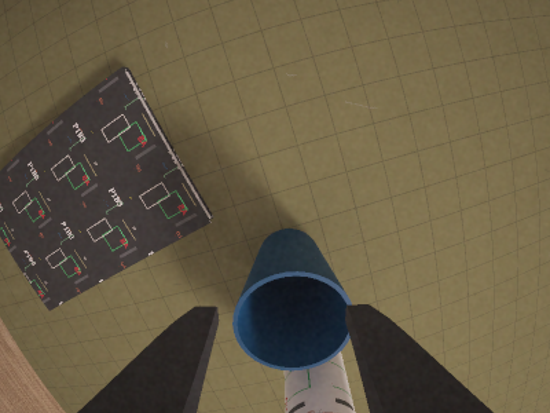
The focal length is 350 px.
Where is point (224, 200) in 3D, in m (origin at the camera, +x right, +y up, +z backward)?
(-0.043, 0.005, -0.303)

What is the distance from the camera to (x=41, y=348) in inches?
14.06

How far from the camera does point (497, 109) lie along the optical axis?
10.90 inches

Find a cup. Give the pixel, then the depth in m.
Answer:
[292, 306], 0.287 m

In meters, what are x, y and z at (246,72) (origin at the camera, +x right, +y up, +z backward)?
(-0.023, 0.109, -0.273)

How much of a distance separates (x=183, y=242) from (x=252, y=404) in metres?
0.214

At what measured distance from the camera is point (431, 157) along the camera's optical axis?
0.955 ft

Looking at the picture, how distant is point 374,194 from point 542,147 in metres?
0.192

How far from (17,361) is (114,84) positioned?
5.928 ft

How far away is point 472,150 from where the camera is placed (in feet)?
0.946

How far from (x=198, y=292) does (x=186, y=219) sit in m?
0.080

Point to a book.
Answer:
(92, 193)

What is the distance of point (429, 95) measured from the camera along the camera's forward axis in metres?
0.276

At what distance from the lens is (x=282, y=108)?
0.281 meters

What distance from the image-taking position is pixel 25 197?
287 mm

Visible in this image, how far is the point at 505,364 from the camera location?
1.186 feet

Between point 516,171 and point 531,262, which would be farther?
point 531,262

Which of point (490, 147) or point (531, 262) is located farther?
point (531, 262)

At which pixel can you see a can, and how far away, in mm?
(319, 409), 213 mm
